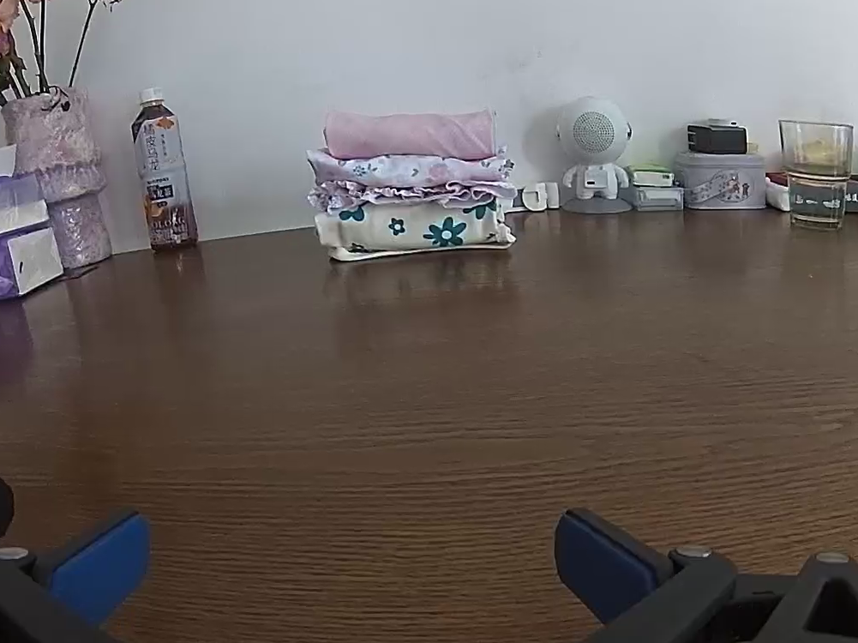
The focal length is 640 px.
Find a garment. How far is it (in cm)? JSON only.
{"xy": [351, 136], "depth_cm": 53.4}
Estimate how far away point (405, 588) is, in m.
0.180
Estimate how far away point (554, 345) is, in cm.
33.5
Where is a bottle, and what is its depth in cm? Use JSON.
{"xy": [156, 136], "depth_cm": 74.4}
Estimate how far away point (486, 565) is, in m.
0.185
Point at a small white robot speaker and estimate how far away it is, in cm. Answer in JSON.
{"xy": [594, 133], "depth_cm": 64.8}
